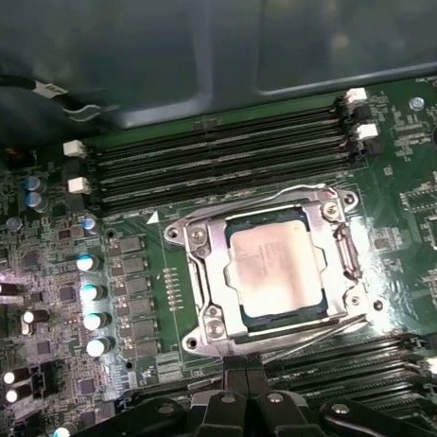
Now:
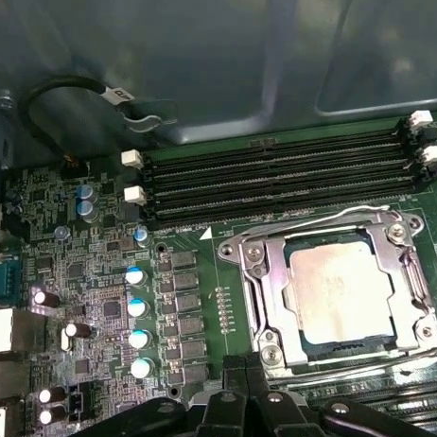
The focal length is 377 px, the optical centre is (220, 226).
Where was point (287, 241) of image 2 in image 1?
[228, 222]
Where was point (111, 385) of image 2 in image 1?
[71, 363]
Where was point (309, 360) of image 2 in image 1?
[249, 332]
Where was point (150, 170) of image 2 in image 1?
[94, 159]
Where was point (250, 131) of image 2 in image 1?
[192, 112]
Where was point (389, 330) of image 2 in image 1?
[321, 301]
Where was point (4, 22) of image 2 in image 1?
out of view
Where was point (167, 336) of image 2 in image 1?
[120, 316]
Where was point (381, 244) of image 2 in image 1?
[316, 221]
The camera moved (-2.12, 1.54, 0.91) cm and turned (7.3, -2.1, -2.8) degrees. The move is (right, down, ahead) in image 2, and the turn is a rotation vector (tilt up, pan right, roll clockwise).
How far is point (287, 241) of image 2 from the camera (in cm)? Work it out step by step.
Same point in image 1: (228, 222)
Lens distortion: small
Corrected for the turn = (228, 222) rotated by (-7.3, 2.1, 2.8) degrees = (241, 271)
Parallax in x = 241 - 287 = -46 px
Pixels from centre = 241 - 220 = 21 px
Depth = (focal length * move right - pixels from centre * move ahead) / parallax = (377 * (-2.12) - 21 * 0.91) / (-46) = (-799.24 - 19.11) / (-46) = -818.35 / (-46) = 17.8 cm
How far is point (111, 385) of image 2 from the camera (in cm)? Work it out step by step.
Same point in image 1: (71, 363)
Lens distortion: small
Corrected for the turn = (71, 363) rotated by (-7.3, 2.1, 2.8) degrees = (71, 410)
Parallax in x = 71 - 111 = -40 px
Pixels from centre = 71 - 220 = -149 px
Depth = (focal length * move right - pixels from centre * move ahead) / parallax = (377 * (-2.12) - (-149) * 0.91) / (-40) = (-799.24 - (-135.59)) / (-40) = -663.65 / (-40) = 16.6 cm
